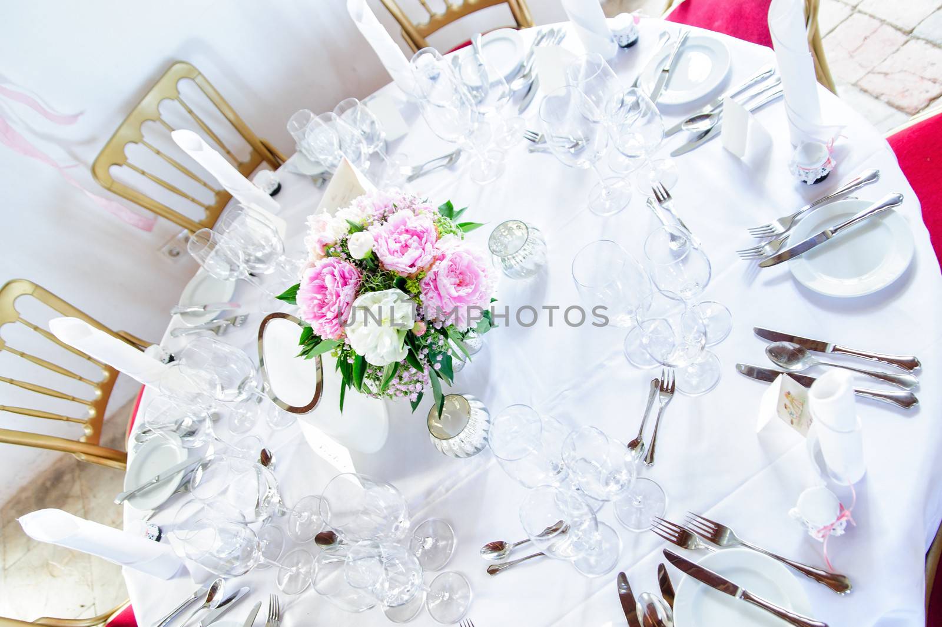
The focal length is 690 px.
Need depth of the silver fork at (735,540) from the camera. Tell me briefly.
Around 30.0 inches.

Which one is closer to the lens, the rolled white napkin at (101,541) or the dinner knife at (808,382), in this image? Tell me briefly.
Pretty sure it's the dinner knife.

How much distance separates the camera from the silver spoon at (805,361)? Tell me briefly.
It's roughly 32.3 inches from the lens.

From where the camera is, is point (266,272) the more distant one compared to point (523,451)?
Yes

